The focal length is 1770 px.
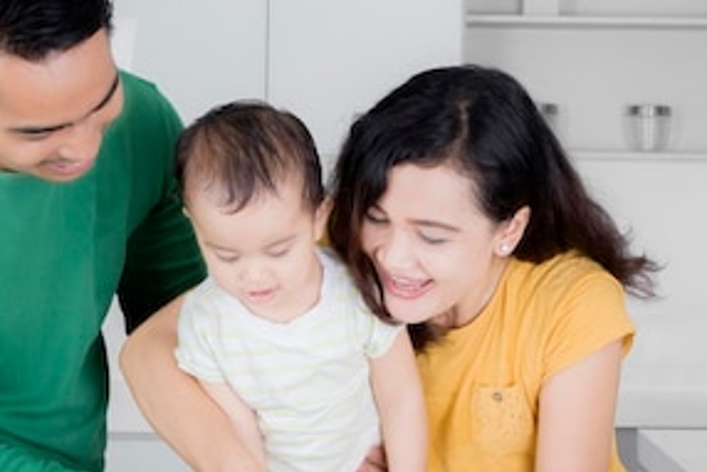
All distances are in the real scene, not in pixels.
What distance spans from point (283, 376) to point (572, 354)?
1.12 feet

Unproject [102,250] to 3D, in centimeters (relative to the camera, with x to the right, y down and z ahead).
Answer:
(-30, 2, 210)

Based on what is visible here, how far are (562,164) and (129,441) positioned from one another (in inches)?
104

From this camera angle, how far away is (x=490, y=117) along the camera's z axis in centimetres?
203

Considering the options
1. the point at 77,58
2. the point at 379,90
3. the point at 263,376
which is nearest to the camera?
the point at 77,58

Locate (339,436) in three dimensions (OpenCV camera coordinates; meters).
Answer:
(-0.02, 0.24, 2.13)

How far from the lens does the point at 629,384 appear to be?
5166 mm

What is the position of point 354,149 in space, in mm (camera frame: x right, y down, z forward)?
(1, -99, 2023)

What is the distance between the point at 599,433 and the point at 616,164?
124 inches

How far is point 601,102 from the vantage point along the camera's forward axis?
5.12 meters

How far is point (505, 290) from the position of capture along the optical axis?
6.94ft

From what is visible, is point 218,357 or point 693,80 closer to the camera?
point 218,357

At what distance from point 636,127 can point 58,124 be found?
3.40 meters

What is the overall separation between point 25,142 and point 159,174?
1.31 feet

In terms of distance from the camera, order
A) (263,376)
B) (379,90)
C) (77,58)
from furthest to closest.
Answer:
(379,90) → (263,376) → (77,58)

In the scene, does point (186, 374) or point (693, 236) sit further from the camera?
point (693, 236)

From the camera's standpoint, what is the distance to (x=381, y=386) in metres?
2.08

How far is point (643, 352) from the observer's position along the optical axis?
5.16 metres

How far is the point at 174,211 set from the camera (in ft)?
7.38

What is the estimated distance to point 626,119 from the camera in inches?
199

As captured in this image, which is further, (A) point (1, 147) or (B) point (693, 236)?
(B) point (693, 236)

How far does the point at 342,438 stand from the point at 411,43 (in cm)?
267

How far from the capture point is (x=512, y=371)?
81.8 inches
